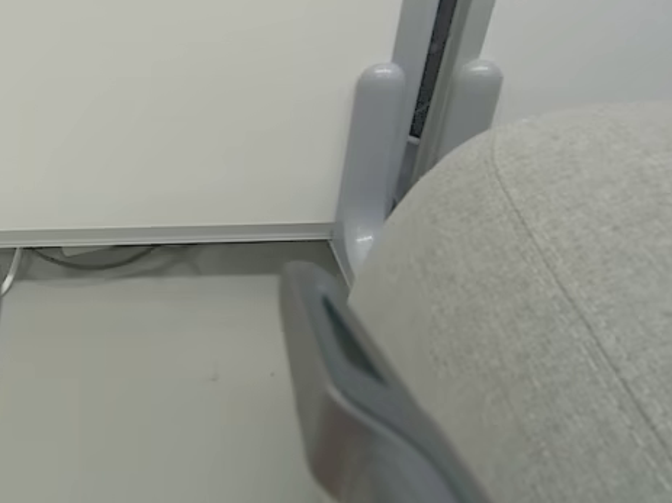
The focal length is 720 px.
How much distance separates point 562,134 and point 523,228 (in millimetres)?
66

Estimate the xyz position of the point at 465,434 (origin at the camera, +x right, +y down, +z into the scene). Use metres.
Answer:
(0.040, 0.060, 0.252)

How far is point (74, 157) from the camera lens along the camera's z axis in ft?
1.95

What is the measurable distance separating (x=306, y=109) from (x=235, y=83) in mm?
67

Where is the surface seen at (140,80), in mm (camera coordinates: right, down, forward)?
(-160, -143, 567)

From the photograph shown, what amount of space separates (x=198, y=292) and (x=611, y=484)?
0.56m

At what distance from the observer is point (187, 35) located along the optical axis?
55.4 centimetres

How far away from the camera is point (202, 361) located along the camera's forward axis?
2.122ft

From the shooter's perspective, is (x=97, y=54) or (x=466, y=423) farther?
(x=97, y=54)

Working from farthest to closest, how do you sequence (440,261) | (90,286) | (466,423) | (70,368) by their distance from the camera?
(90,286) > (70,368) > (440,261) > (466,423)

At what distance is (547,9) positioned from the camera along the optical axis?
0.62 meters

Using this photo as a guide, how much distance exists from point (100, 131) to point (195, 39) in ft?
0.38

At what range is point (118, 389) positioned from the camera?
0.60m

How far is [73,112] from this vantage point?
0.57 m

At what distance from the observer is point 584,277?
25.4cm

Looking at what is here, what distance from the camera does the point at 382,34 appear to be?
0.60m

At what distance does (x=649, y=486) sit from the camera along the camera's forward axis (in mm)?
199

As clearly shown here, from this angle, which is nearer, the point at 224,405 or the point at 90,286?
the point at 224,405

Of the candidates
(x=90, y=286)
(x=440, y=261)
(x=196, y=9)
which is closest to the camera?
(x=440, y=261)

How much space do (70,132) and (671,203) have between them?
46.3 centimetres

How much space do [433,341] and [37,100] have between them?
0.42 metres

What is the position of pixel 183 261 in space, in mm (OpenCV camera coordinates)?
(-163, 11, 754)

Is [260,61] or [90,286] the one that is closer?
[260,61]
